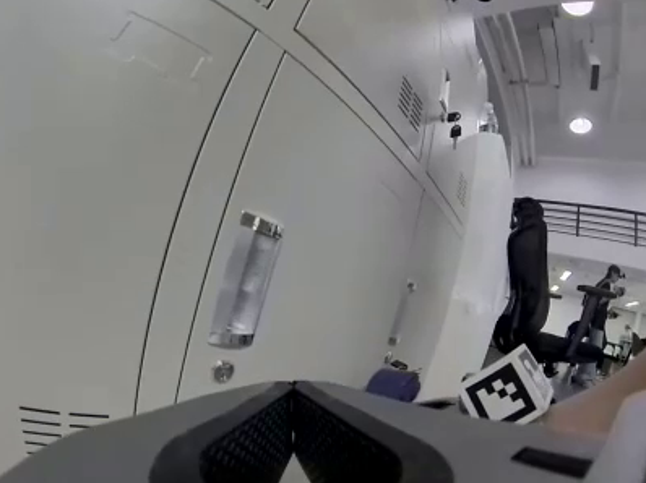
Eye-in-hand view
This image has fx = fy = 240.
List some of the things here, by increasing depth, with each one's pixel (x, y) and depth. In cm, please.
white metal locker: [346, 208]; 25.1 cm
dark blue object: [400, 384]; 26.2 cm
clear plastic bottle: [489, 122]; 66.1 cm

